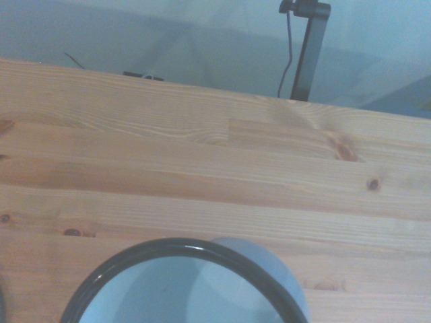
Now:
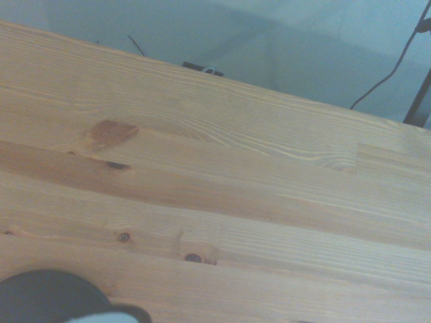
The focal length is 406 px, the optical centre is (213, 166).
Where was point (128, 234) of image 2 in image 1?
[8, 215]
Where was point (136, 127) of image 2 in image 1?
[12, 121]
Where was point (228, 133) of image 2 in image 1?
[102, 120]
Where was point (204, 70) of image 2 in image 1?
[143, 77]
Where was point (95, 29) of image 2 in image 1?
[33, 49]
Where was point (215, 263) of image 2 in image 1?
[94, 235]
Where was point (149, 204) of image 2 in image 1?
[27, 189]
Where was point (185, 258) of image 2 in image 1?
[64, 233]
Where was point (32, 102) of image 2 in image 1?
out of view
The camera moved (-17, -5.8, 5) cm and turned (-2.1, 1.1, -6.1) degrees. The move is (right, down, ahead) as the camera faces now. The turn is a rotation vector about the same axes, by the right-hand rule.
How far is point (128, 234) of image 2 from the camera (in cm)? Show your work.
In image 1: (8, 215)
Lens distortion: small
Without the rotation = (8, 215) rotated by (2.1, -1.1, 6.1) degrees = (-5, 178)
Disparity in x = -5 − 128 = -133 px
Pixels from centre = -5 − 213 = -218 px
Depth = (focal length × move right − pixels from centre × move ahead) / disparity = (406 × (-17) − (-218) × 5) / (-133) = (-6902 − (-1090)) / (-133) = -5812 / (-133) = 43.7 cm
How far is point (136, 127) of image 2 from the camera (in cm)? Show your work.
In image 1: (12, 121)
Lens distortion: small
Without the rotation = (12, 121) rotated by (2.1, -1.1, 6.1) degrees = (8, 83)
Disparity in x = 8 − 136 = -128 px
Pixels from centre = 8 − 213 = -205 px
Depth = (focal length × move right − pixels from centre × move ahead) / disparity = (406 × (-17) − (-205) × 5) / (-128) = (-6902 − (-1025)) / (-128) = -5877 / (-128) = 45.9 cm
